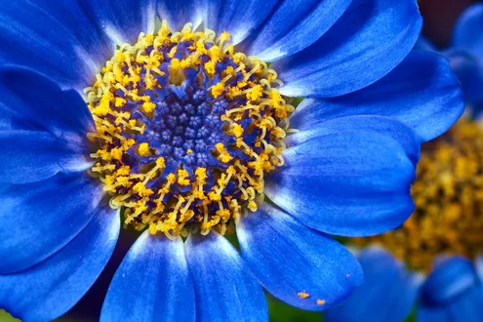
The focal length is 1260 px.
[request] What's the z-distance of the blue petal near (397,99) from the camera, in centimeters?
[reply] Looks like 8.1 cm.
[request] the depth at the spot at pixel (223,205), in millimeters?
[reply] Somewhere near 84 mm.
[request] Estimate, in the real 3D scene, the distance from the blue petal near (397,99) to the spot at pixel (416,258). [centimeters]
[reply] Roughly 2.4 cm.
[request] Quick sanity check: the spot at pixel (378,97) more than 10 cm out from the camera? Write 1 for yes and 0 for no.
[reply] 0
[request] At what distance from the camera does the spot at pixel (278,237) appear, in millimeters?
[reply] 82 mm, roughly.
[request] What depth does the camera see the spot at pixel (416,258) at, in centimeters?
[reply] 10.1 cm, roughly.
